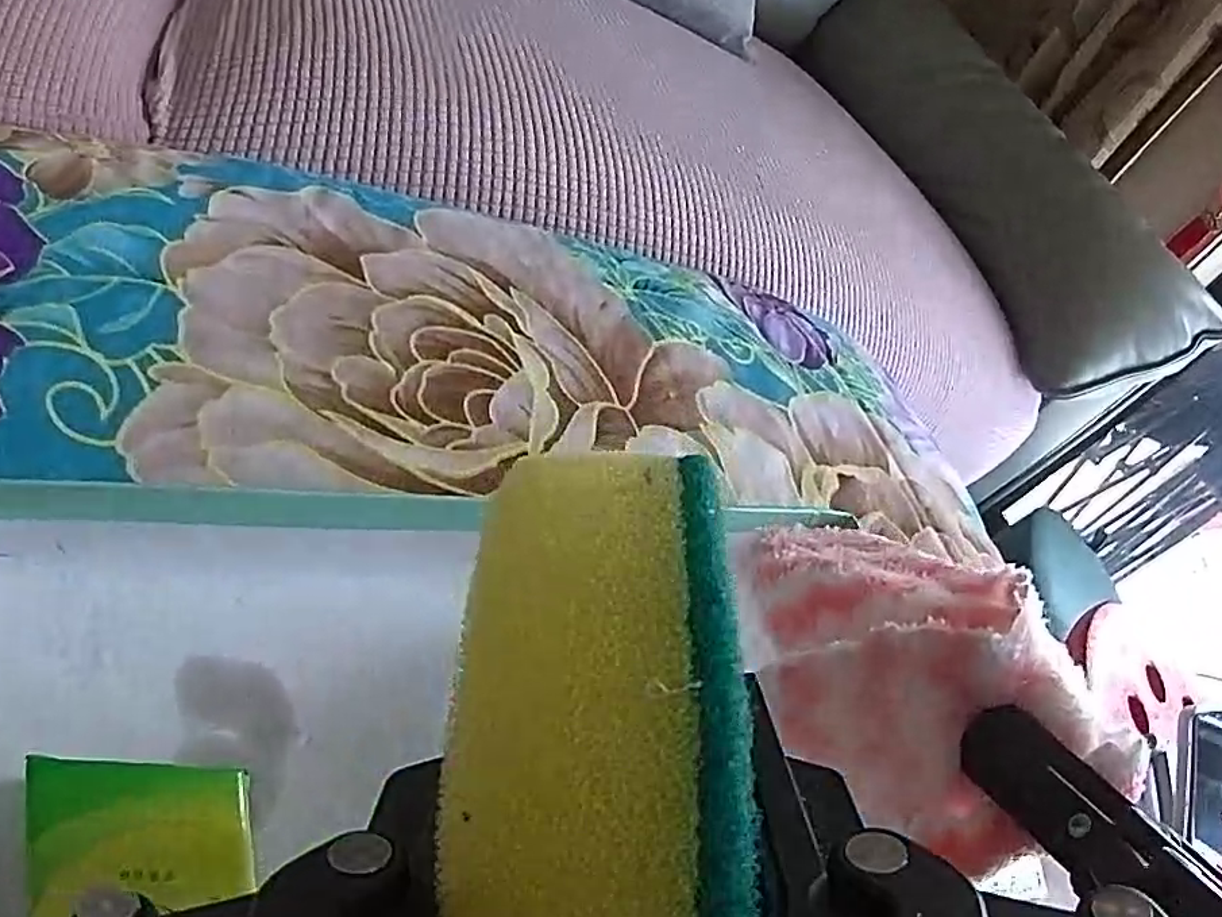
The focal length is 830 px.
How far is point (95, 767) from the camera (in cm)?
12.8
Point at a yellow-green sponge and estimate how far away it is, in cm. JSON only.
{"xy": [597, 829], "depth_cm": 7.1}
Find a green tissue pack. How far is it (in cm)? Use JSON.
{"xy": [162, 835], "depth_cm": 12.8}
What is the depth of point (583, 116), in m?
0.44
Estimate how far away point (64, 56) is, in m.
0.28
